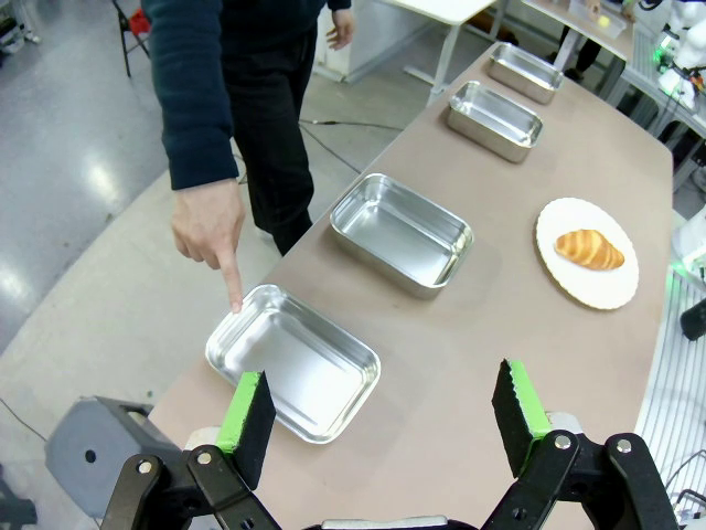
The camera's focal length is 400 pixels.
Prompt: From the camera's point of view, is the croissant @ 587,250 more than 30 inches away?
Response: nope

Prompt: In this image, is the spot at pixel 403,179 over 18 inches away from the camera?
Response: yep

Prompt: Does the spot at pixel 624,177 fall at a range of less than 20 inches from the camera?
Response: nope

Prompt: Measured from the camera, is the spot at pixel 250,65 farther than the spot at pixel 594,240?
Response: yep

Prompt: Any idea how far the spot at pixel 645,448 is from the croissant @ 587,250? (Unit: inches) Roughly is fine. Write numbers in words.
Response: twenty-three inches

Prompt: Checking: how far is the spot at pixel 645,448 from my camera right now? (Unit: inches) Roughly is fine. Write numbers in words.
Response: three inches

